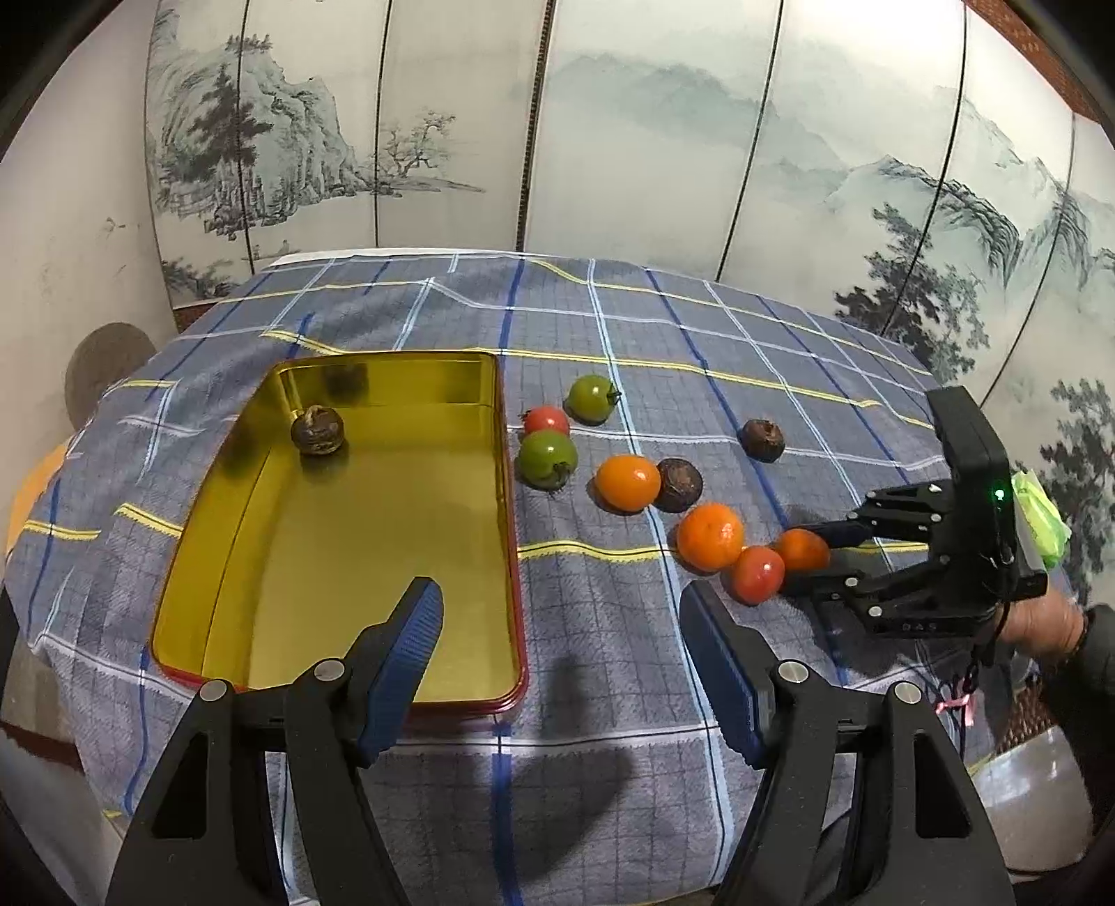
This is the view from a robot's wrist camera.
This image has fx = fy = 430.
Q: Grasp planning: width of the green tomato seen at 548,454?
A: ~36 mm.
Q: Is it the green tomato seen at 548,454 or the red tomato seen at 760,571 that's farther from the camera?
A: The green tomato.
Q: What's the distance from my viewpoint to the orange fruit seen at 710,533?
A: ~230 mm.
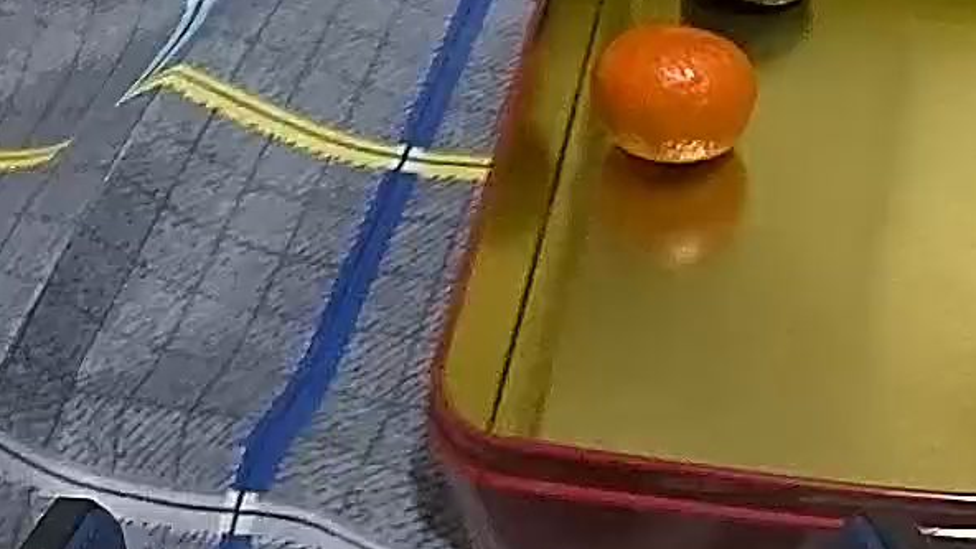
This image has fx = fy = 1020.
Q: Grasp planning: width of the smaller mandarin seen at 676,89?
A: ~38 mm.
Q: What's the distance from my viewpoint to the smaller mandarin seen at 676,89?
A: ~219 mm.
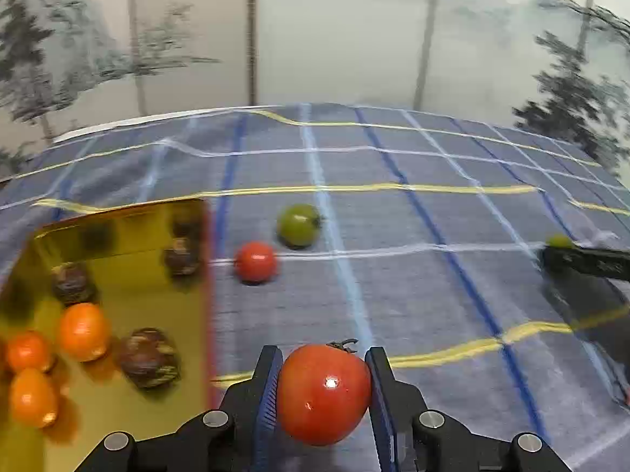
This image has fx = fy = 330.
Q: What's the distance from my viewpoint to the plaid cloth seen at 439,211?
A: ~343 mm.
